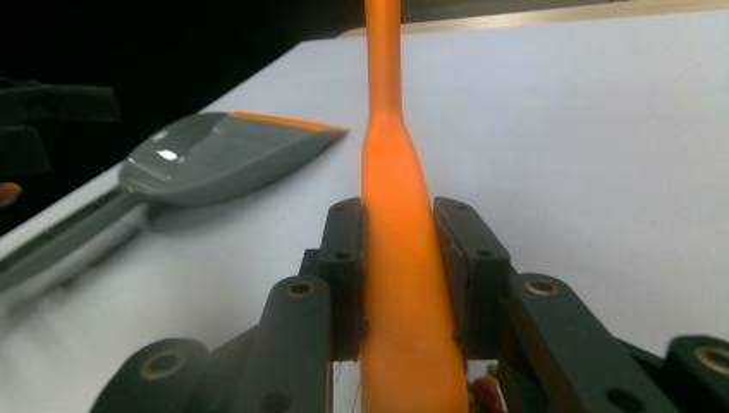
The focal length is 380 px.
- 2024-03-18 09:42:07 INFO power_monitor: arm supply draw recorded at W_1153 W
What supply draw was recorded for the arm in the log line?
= W_1153 W
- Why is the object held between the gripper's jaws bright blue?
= The object held between the jaws is orange, not blue.
- Which is nearest the camera out of the surface at (387, 57) and the dustpan located at (215, 159)?
= surface at (387, 57)
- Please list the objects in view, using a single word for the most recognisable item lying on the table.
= Dustpan
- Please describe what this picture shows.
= A dark robotic gripper holds an elongated orange object above a white surface, with another tool lying to the left.
